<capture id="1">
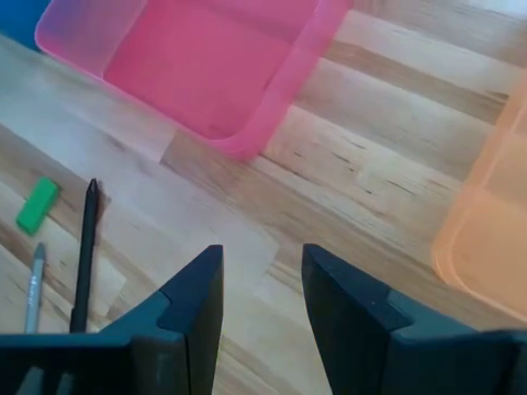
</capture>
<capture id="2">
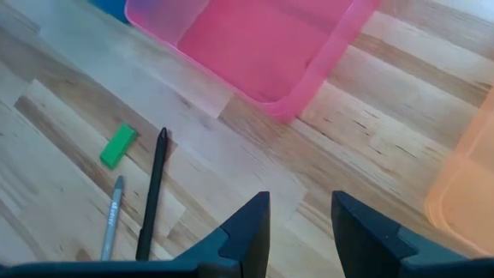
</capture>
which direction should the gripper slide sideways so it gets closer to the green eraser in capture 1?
left
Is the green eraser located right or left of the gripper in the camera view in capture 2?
left
